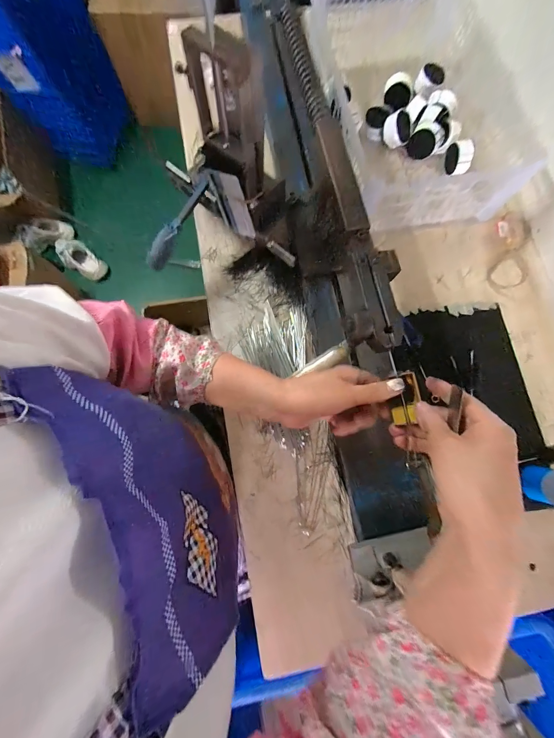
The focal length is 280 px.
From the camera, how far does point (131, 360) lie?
0.987 feet

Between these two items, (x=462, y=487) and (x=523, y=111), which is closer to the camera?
(x=462, y=487)

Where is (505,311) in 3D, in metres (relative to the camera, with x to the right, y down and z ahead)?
(0.383, -0.097, 0.471)

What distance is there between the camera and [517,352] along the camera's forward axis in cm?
46.3

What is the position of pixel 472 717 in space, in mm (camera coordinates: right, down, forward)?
(116, 207, 166)

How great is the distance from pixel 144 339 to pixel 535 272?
0.64 meters

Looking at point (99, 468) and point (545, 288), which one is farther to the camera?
point (545, 288)

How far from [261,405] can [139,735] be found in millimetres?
219

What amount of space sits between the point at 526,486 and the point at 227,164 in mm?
594

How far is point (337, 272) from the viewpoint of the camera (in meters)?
0.45

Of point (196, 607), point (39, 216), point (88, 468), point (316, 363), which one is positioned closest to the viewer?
point (88, 468)

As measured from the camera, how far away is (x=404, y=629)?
0.20 m

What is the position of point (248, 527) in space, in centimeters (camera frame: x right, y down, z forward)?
(-4.1, 22.9, 40.3)

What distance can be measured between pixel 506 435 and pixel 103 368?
1.123 ft

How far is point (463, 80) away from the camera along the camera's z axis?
1.658ft

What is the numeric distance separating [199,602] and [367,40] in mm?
868

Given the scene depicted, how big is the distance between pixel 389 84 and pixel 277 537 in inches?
31.78

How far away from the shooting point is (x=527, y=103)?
0.46 meters

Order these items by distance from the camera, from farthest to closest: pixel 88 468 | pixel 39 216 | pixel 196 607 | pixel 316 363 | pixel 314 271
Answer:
pixel 39 216 > pixel 314 271 > pixel 316 363 > pixel 196 607 > pixel 88 468

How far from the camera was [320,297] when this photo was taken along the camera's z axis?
18.01 inches

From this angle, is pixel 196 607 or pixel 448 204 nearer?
pixel 196 607

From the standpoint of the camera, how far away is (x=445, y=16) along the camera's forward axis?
490 mm

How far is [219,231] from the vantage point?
50.0 cm
